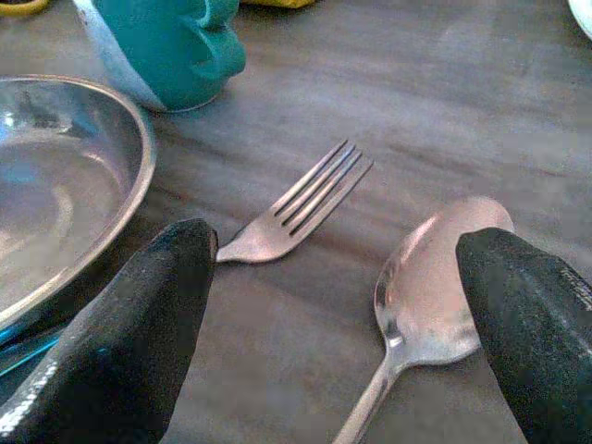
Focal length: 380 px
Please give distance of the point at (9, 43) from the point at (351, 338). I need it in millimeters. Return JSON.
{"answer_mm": 316}
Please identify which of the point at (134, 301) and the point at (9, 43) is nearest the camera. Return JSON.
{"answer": "point at (134, 301)"}
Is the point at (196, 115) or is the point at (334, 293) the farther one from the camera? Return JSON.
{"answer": "point at (196, 115)"}
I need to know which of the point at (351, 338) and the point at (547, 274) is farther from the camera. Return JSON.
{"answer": "point at (351, 338)"}
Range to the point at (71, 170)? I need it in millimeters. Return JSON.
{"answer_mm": 173}
